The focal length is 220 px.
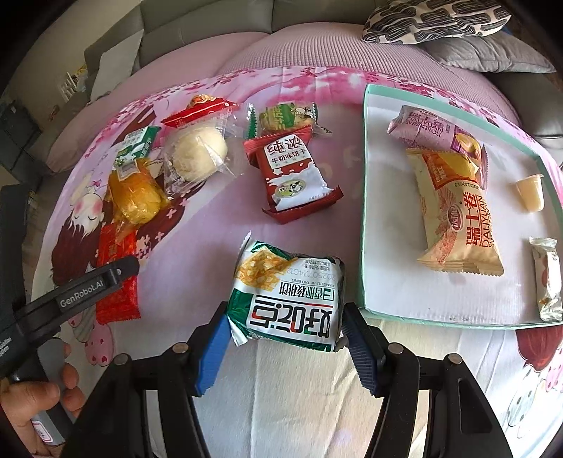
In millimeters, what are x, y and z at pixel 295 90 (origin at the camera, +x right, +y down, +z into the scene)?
(13, -205, 226)

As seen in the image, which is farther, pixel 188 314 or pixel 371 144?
pixel 371 144

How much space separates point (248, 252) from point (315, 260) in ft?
0.127

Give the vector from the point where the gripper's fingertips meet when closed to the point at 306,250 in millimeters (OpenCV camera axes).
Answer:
(13, -35, 19)

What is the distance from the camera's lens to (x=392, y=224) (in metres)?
0.143

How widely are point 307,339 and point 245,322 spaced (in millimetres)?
31

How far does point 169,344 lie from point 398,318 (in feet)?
0.526

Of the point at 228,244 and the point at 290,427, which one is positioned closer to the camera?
the point at 290,427

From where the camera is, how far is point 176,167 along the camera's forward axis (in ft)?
0.546

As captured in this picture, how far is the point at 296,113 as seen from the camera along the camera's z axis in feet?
0.589

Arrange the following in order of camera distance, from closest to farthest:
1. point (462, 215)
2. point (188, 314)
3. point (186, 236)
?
point (462, 215)
point (188, 314)
point (186, 236)

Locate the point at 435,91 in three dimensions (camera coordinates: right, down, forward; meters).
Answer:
(0.228, -0.239, 0.201)

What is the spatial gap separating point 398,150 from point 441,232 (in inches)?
3.95

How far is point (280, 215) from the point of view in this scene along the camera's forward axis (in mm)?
145

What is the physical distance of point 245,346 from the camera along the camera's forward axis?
0.130m

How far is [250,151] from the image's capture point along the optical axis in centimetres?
16.4

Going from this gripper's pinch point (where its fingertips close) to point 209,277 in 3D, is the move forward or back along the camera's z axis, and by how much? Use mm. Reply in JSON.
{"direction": "forward", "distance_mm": 24}

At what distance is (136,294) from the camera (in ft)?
0.509

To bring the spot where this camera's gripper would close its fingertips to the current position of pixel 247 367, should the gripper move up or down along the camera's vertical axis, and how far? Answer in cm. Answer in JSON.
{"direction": "down", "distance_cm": 4.1}

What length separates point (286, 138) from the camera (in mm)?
159

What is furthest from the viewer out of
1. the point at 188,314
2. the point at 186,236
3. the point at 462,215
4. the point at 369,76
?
the point at 369,76

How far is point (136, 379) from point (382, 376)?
92mm

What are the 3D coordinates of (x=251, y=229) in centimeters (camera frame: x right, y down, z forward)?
(-2.5, -1.4, 16.1)

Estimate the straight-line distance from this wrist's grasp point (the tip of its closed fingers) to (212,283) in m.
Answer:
0.060

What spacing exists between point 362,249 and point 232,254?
0.304 ft

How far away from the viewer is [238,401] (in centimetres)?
11.5

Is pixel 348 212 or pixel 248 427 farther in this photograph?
pixel 348 212
